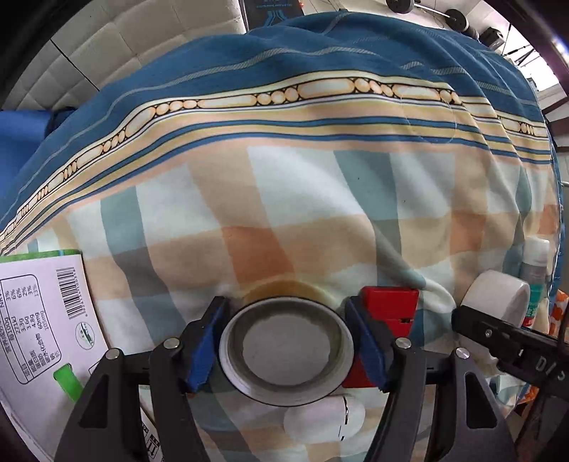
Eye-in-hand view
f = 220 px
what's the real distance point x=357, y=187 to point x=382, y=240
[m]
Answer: 0.031 meters
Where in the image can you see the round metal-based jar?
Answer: x=286, y=352
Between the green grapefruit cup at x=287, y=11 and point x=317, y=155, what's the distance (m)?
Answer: No green grapefruit cup visible
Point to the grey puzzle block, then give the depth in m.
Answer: No grey puzzle block in this image
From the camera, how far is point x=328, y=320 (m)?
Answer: 0.088 meters
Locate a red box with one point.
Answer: x=389, y=309
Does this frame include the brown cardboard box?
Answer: No
